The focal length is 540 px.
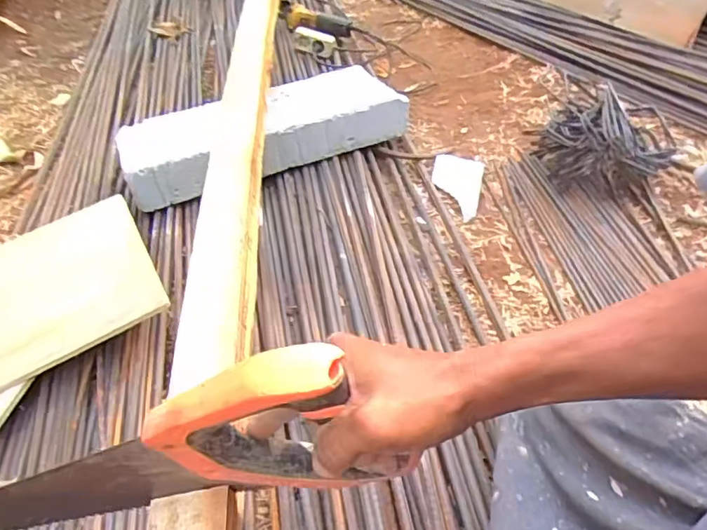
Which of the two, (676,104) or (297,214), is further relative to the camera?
(676,104)

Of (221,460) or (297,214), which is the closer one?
(221,460)

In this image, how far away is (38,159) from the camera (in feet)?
3.83

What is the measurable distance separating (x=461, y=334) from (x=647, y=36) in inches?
38.64

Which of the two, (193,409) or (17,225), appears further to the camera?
(17,225)

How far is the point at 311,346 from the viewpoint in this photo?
28.0 cm

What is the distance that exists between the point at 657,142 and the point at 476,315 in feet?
2.05

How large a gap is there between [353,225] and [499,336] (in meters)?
0.34

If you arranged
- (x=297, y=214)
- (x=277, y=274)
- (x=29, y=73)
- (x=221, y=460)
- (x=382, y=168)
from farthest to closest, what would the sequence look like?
(x=29, y=73) → (x=382, y=168) → (x=297, y=214) → (x=277, y=274) → (x=221, y=460)

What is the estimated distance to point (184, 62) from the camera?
57.49 inches

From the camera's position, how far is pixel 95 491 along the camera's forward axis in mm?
359

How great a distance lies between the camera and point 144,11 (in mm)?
1621

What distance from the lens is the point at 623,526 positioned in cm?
43.0

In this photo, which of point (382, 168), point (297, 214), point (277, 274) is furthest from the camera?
point (382, 168)

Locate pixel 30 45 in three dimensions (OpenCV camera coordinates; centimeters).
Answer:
(-94.5, -64.3, 156.8)

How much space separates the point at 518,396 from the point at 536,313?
587 mm

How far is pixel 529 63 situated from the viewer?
1391 mm

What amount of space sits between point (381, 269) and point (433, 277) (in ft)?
0.29

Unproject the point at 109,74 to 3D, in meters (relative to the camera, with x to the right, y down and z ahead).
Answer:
(-0.621, -0.486, 1.367)

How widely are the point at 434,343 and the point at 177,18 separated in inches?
52.95

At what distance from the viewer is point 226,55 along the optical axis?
60.35 inches

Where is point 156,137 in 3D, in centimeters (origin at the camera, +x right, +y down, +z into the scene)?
(-37.0, -24.0, 100.5)

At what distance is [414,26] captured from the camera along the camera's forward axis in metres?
1.63
